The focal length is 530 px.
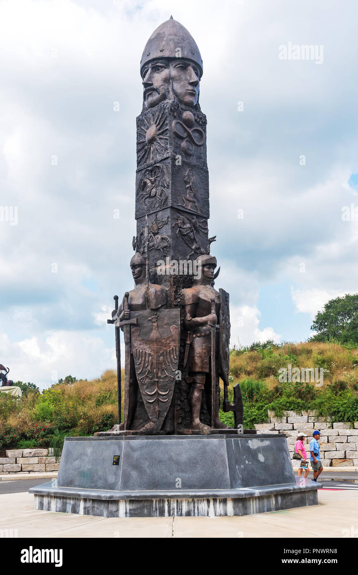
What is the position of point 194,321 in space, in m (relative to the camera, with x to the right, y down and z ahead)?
(0.24, 0.50, 7.93)

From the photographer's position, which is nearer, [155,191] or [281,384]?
[155,191]

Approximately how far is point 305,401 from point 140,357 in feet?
43.1

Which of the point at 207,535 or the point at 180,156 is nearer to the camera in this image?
the point at 207,535

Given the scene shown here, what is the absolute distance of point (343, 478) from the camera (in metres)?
13.4

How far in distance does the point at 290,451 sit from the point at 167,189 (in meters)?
13.1

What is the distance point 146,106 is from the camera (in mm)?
9508

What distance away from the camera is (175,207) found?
8.66 metres

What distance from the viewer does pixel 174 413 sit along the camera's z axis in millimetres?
7805

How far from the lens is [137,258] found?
338 inches

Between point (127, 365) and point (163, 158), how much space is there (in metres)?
3.48

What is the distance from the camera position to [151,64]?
374 inches

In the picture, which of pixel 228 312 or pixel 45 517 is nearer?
pixel 45 517

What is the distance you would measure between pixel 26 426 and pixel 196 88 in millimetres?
13207

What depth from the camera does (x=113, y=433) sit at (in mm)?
7426

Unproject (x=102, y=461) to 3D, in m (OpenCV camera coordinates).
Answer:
(-0.98, 2.22, 6.84)

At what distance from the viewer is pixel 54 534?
4910 millimetres

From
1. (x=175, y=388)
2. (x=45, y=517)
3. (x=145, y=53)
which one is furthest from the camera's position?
(x=145, y=53)

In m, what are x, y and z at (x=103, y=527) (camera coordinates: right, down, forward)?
(-0.75, 2.38, 5.31)

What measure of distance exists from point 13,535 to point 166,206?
17.5 ft

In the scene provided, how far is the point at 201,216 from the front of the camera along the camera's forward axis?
905cm

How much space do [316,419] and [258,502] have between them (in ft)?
43.3
